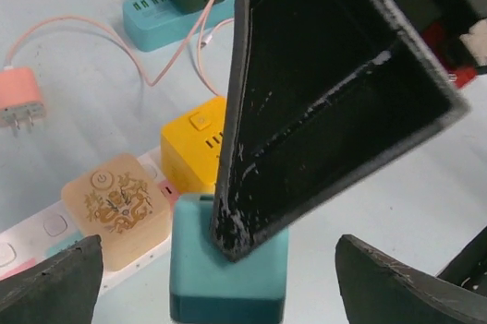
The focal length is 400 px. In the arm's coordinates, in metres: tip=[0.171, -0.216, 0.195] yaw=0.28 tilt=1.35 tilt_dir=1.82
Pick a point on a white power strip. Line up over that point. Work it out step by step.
White power strip: at (47, 233)
Spot straight below the gripper: (218, 247)
Offset right in the image ≈ -0.113 m
Offset up in the image ≈ 0.065 m
Image right, in the arm's axes = (cos(yaw), sin(yaw)) = (cos(0.28), sin(0.28)) = (0.961, 0.276)
Image up, in the arm's axes = (-sin(yaw), cos(yaw)) = (-0.276, 0.961)
Move = offset right × image right + offset up × image up = -0.113 × (0.961, 0.276) + 0.065 × (-0.276, 0.961) = (-0.127, 0.031) m
Goal = tip + move = (0.171, -0.216) + (-0.127, 0.031) = (0.044, -0.185) m
Distance to move = √((-0.127)² + 0.031²) = 0.131 m
Lined up before the move (within 0.02 m)? 0.131 ≥ 0.02, so no
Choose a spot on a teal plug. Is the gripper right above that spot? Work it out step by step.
Teal plug: at (226, 294)
Spot straight below the gripper: (218, 247)
Offset right in the image ≈ 0.003 m
Offset up in the image ≈ -0.019 m
Image right, in the arm's axes = (cos(yaw), sin(yaw)) = (cos(0.28), sin(0.28)) = (0.961, 0.276)
Image up, in the arm's axes = (-sin(yaw), cos(yaw)) = (-0.276, 0.961)
Move = offset right × image right + offset up × image up = 0.003 × (0.961, 0.276) + (-0.019) × (-0.276, 0.961) = (0.008, -0.017) m
Goal = tip + move = (0.171, -0.216) + (0.008, -0.017) = (0.179, -0.233) m
Distance to move = √(0.008² + (-0.017)²) = 0.019 m
Lined up (within 0.02 m)? 0.019 < 0.02, so yes
